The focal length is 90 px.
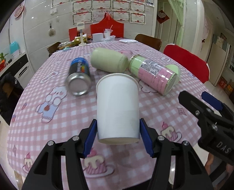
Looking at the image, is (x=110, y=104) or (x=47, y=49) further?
(x=47, y=49)

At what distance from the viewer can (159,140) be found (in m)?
0.07

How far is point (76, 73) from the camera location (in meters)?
0.17

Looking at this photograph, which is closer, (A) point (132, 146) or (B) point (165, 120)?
(A) point (132, 146)

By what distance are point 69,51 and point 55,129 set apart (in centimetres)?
61.2

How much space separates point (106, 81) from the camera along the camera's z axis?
0.12 metres

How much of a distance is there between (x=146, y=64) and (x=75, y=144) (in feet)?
0.75

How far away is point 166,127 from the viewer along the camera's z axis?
15.7 cm

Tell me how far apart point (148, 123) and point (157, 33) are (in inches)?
98.73

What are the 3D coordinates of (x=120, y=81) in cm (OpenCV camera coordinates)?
(0.4, -2.2, 12.1)

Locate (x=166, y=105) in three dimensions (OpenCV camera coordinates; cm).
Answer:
(12.0, 1.9, 19.8)

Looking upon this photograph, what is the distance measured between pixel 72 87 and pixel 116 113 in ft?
0.45

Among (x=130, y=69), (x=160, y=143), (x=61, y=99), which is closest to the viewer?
(x=160, y=143)

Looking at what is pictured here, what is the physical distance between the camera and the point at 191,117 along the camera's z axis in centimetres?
16.8

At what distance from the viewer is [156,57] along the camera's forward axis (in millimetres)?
438

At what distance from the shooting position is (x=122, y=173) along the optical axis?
0.328ft

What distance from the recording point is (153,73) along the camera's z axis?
0.20 metres
